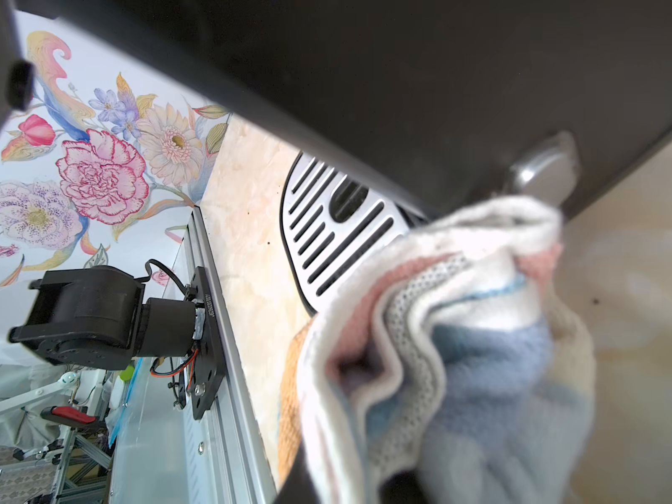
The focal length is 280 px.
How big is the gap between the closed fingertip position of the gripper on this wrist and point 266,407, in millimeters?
152

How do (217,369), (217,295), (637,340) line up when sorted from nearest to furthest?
(637,340), (217,369), (217,295)

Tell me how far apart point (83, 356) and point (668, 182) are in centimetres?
40.2

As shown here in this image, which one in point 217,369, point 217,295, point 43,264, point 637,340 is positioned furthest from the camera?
point 43,264

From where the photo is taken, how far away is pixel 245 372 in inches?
10.41

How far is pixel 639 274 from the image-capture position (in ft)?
0.251

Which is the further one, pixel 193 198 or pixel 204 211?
pixel 193 198

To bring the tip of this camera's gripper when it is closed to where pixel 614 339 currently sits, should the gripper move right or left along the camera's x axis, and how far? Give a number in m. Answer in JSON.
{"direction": "right", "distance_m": 0.076}

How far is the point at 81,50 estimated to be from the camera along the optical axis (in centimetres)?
44.6

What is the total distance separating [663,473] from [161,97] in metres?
0.675

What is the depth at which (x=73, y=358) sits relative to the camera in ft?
0.910

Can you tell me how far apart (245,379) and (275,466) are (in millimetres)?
85

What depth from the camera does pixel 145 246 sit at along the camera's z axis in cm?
61.4

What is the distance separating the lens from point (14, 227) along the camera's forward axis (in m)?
0.504

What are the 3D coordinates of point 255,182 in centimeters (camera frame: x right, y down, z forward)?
(-9.8, -8.0, 34.6)

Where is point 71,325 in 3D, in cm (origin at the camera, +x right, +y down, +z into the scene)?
(-23.4, 6.1, 26.0)

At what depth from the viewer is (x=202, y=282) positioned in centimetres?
39.2

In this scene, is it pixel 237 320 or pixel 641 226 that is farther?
pixel 237 320

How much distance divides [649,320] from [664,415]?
2.2 cm

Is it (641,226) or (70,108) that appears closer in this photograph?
(641,226)

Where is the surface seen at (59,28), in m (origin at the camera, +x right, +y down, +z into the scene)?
(-0.415, -0.313, 0.425)

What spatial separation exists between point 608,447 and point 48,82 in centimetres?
70.5

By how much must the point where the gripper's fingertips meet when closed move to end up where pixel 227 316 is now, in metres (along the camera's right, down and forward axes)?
(-0.129, 0.021, 0.234)

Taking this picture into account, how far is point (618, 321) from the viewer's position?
0.258 ft

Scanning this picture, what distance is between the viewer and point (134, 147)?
1.737ft

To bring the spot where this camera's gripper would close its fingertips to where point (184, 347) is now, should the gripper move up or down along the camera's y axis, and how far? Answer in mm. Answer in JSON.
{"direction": "down", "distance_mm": 58}

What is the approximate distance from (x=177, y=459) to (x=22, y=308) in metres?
0.474
